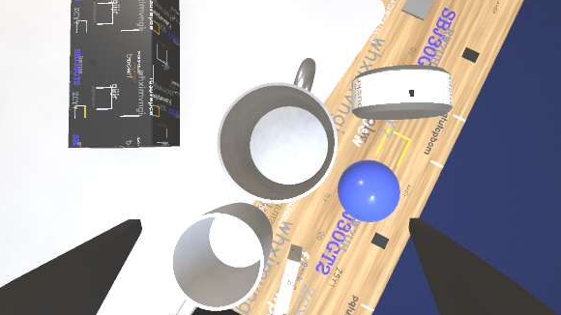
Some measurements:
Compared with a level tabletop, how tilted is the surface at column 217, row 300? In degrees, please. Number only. 90
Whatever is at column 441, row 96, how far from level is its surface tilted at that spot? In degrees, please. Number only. 33
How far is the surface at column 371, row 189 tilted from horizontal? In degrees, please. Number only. 9
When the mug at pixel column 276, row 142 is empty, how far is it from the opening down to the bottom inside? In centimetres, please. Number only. 9.5
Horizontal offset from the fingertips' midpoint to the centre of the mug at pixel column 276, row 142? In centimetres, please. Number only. 3.6
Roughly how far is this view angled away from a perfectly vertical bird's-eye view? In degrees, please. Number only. 7
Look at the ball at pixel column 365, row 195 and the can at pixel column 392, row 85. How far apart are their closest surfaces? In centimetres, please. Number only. 4.0
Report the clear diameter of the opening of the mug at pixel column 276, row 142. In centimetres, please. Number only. 8.3
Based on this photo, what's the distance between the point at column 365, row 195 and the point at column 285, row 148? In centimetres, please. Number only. 9.8
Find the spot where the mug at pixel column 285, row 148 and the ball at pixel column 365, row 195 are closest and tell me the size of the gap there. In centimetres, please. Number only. 1.6
